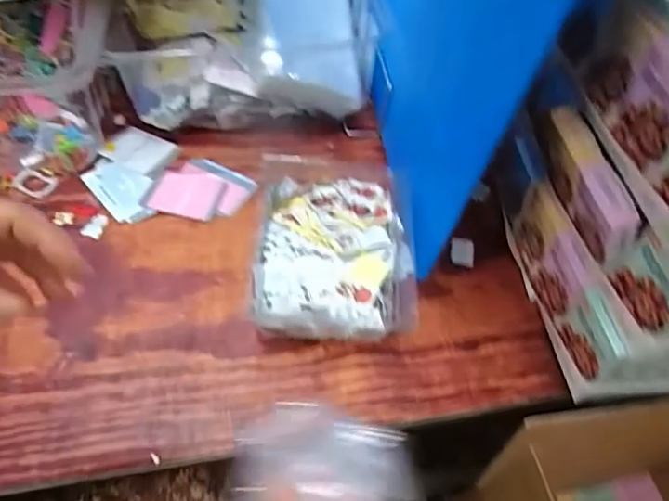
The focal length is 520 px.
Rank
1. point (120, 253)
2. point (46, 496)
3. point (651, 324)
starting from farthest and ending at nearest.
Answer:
point (120, 253), point (46, 496), point (651, 324)

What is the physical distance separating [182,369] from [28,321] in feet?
0.528

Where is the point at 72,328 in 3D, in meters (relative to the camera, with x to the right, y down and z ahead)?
(-0.258, 0.077, 0.513)

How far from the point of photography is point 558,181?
0.488m

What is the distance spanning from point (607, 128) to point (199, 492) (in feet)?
1.512

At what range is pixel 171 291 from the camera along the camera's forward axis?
1.783 feet

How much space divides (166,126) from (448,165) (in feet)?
1.397

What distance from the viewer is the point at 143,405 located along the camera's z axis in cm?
47.2

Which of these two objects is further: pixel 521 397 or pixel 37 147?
pixel 37 147

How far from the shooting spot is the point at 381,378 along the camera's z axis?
503 mm

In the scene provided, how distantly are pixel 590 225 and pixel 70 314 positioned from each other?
492 millimetres

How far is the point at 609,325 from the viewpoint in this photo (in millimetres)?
435

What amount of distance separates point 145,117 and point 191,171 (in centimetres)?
9.4

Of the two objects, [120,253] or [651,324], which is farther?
[120,253]

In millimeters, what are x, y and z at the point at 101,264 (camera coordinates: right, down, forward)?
(-250, 15, 561)

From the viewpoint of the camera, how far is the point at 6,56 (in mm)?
670

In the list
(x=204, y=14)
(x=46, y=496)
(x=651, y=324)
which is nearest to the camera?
(x=651, y=324)

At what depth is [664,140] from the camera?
0.349 m

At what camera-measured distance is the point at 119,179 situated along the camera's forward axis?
2.055 ft

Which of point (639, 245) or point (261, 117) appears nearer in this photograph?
point (639, 245)

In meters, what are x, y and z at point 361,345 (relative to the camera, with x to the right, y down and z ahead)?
(0.027, 0.095, 0.518)

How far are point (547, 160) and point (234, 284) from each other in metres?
0.339

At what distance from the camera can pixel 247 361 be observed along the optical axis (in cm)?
50.4
